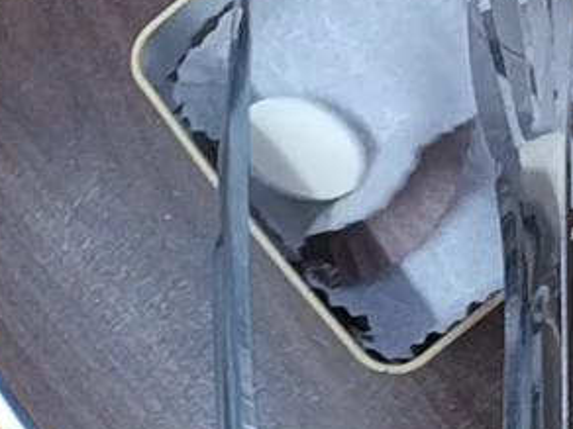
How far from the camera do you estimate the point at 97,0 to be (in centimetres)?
23.5

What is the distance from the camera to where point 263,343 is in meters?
0.210

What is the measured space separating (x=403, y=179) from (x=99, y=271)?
0.352 ft

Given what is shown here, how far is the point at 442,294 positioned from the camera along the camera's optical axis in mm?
196

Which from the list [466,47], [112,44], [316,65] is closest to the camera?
[466,47]

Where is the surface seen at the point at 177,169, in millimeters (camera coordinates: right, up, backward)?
(-37, 15, -222)

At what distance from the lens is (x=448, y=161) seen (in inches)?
7.62

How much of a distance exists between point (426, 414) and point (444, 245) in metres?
0.053

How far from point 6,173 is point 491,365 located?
0.184 m

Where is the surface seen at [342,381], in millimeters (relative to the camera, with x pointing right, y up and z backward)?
(17, -52, -205)

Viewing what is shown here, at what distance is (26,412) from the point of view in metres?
0.225

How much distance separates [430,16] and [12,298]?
17.3 cm

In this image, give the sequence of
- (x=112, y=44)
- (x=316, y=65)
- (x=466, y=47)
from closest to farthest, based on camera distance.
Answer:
(x=466, y=47) → (x=316, y=65) → (x=112, y=44)

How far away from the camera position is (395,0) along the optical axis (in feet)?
0.668

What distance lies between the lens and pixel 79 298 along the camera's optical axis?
8.84 inches

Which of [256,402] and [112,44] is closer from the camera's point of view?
[256,402]

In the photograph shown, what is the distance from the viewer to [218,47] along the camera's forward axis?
206 millimetres

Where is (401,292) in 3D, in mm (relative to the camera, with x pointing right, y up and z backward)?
(34, -24, -197)

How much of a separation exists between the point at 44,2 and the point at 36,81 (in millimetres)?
32

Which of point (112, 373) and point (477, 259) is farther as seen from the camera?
point (112, 373)

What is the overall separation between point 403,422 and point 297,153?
0.089 meters

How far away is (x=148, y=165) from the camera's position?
0.224m

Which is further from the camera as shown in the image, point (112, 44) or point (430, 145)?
point (112, 44)
